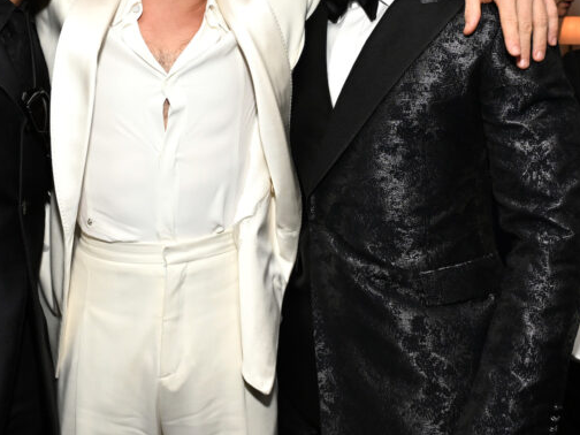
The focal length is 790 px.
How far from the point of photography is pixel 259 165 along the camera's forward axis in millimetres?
1670

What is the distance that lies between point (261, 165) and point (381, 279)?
1.16 feet

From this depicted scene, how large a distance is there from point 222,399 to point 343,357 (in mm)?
286

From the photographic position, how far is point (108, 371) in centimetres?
163

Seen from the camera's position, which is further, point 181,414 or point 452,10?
point 181,414

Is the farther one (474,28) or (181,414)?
(181,414)

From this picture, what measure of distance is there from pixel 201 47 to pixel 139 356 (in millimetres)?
653

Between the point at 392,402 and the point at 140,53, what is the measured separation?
0.84 meters

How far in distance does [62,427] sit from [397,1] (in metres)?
1.12

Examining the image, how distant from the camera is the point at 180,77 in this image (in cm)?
160

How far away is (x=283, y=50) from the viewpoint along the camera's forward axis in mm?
1607

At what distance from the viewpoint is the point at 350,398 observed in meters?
1.61

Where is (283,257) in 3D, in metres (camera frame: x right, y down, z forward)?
(-0.02, 0.08, 1.69)

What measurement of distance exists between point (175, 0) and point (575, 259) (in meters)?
0.90

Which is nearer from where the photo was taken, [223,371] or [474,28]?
[474,28]

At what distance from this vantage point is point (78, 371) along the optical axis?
5.40 ft

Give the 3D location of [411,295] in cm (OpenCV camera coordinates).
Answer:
(22, 14, 150)

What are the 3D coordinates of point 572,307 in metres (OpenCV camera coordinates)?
(0.48, 0.15, 1.45)

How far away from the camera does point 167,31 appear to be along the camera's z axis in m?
1.62

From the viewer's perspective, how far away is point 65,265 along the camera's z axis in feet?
5.19

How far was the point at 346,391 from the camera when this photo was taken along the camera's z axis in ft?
5.27
